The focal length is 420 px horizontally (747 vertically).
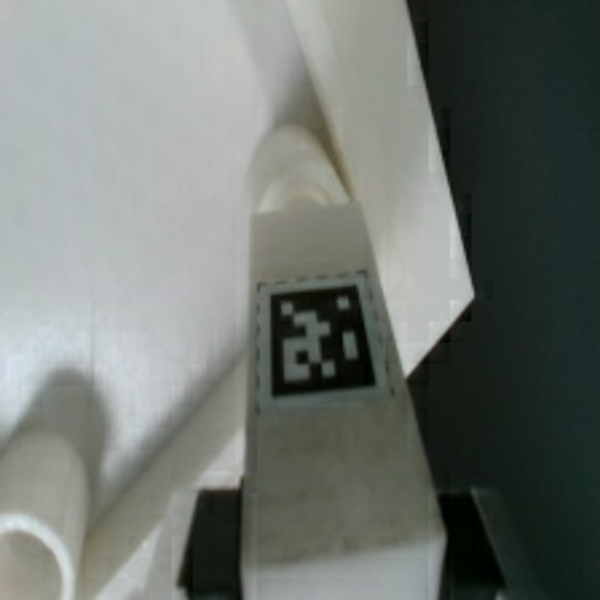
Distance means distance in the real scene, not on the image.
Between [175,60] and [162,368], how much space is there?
0.064 metres

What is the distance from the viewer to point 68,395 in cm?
15.5

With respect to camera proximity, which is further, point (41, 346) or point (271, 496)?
point (41, 346)

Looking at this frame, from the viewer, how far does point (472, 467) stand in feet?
0.689

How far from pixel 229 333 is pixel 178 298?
0.020 m

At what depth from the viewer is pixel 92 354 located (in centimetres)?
15.3

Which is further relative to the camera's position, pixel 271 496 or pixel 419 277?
pixel 419 277

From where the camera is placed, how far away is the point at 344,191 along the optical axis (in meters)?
0.135

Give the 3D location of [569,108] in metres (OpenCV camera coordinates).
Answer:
(0.108, -0.043, 0.173)

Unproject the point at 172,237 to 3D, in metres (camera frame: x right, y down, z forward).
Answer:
(-0.046, -0.012, 0.149)

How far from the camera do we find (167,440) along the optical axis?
16.7cm

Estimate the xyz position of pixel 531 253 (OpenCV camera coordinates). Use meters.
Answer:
(0.100, -0.010, 0.186)

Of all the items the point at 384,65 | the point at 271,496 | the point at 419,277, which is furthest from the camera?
the point at 419,277

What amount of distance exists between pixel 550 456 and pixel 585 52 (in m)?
0.114

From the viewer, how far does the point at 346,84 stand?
123 millimetres

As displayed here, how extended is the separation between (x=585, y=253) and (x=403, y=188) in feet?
0.368

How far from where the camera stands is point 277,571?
0.060m

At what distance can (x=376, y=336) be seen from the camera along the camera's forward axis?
82 mm

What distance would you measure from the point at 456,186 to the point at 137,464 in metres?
0.141

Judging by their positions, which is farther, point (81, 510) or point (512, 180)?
point (512, 180)

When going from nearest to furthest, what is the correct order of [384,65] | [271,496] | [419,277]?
[271,496], [384,65], [419,277]

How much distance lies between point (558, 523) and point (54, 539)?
0.795ft

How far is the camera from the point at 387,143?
0.130 metres
